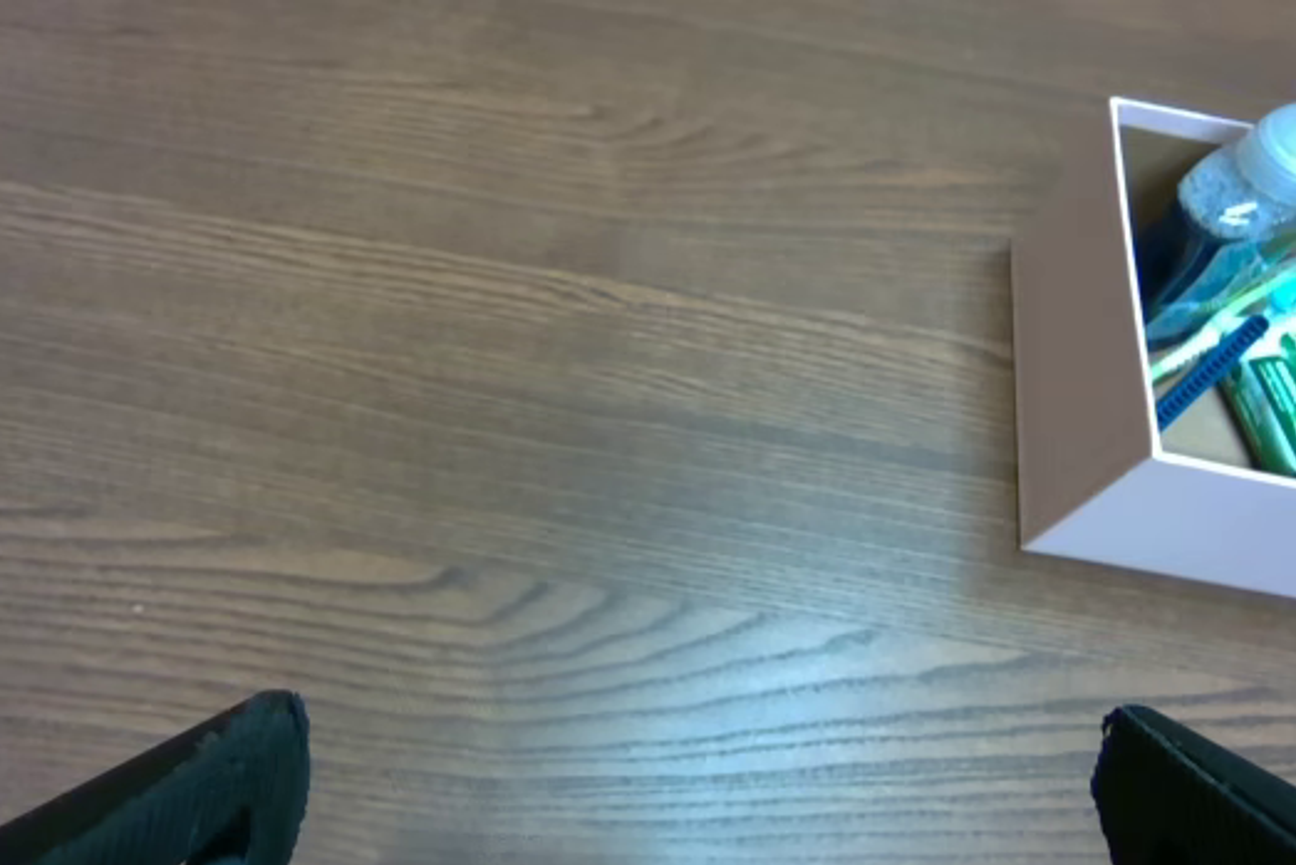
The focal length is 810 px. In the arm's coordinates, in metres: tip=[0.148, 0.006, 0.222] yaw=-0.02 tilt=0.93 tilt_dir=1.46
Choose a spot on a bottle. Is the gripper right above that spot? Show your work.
Bottle: pixel (1265, 187)
Going straight down, the gripper lands at: (622, 812)
Offset right in the image ≈ 0.247 m
Offset up in the image ≈ 0.236 m
Image right, in the arm's axes = (cos(yaw), sin(yaw)) = (cos(-0.02), sin(-0.02)) = (1.000, -0.020)
Image up, in the arm's axes = (-sin(yaw), cos(yaw)) = (0.020, 1.000)
Move = offset right · image right + offset up · image up = 0.247 · (1.000, -0.020) + 0.236 · (0.020, 1.000) = (0.252, 0.231) m
New position = tip + move = (0.148, 0.006) + (0.252, 0.231) = (0.400, 0.237) m
Length of the move = √(0.252² + 0.231²) = 0.342 m
Lined up (within 0.02 m)? 0.342 ≥ 0.02, so no
